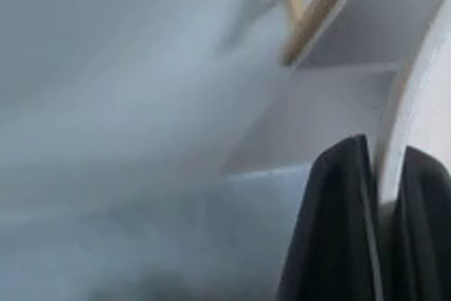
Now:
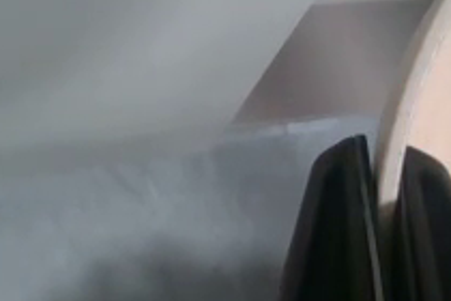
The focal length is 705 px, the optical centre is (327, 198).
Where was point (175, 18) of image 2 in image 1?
[166, 95]
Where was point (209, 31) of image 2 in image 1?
[196, 103]
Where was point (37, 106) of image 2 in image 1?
[49, 161]
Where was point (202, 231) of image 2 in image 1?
[193, 264]
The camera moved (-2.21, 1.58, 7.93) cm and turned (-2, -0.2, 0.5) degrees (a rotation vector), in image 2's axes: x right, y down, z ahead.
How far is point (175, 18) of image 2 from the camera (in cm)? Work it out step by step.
Match in image 1: (166, 95)
Lens distortion: small
With the camera's turn undone = (166, 95) rotated by (2, 0.2, -0.5) degrees = (167, 71)
Disparity in y = 71 - 18 = 53 px
Pixels from centre = 71 - 198 = -127 px
Depth = (focal length * move down - pixels from centre * move ahead) / disparity = (705 * 1.58 - (-127) * 7.93) / 53 = (1113.9 - (-1007.11)) / 53 = 2121.01 / 53 = 40.0 cm
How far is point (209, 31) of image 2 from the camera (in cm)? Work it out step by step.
Match in image 1: (196, 103)
Lens distortion: small
With the camera's turn undone = (196, 103) rotated by (2, 0.2, -0.5) degrees = (197, 79)
Disparity in y = 79 - 31 = 48 px
Pixels from centre = 79 - 198 = -119 px
Depth = (focal length * move down - pixels from centre * move ahead) / disparity = (705 * 1.58 - (-119) * 7.93) / 48 = (1113.9 - (-943.67)) / 48 = 2057.57 / 48 = 42.9 cm
